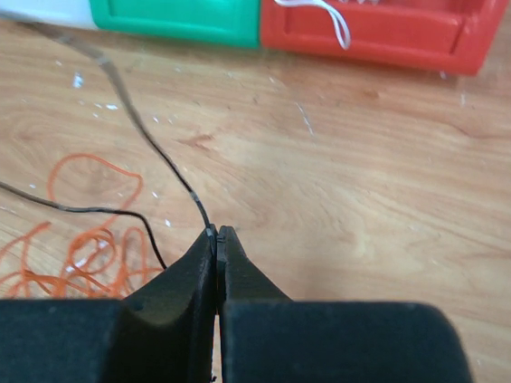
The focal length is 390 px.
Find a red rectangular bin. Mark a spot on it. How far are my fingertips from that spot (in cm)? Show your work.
Where the fingertips would meet: pixel (220, 237), depth ≈ 14.9 cm
Red rectangular bin: pixel (427, 30), depth ≈ 19.8 cm
Forward = object depth − fingertip depth = 19.8 − 14.9 = 4.9 cm
Right of the fingertips ≈ 10.4 cm
Down from the fingertips ≈ -9.9 cm
Total distance = √(forward² + right² + down²) = √(4.9² + 10.4² + (-9.9)²) = 15.2 cm
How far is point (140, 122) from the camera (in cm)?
26.9
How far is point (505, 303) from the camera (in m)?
0.186
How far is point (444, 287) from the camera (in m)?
0.194
